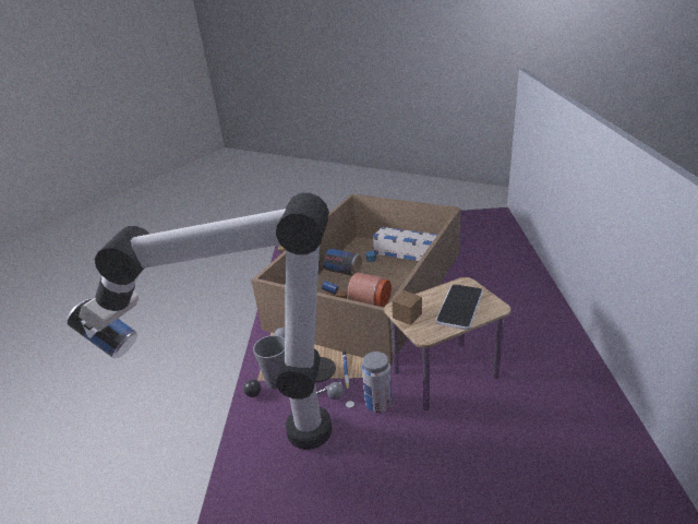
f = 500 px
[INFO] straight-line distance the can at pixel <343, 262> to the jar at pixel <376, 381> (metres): 0.59
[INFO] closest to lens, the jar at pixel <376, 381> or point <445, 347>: jar at pixel <376, 381>
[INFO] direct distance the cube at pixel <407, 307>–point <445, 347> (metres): 0.31
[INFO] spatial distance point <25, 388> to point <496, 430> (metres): 2.23
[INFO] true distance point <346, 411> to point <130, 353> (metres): 1.73
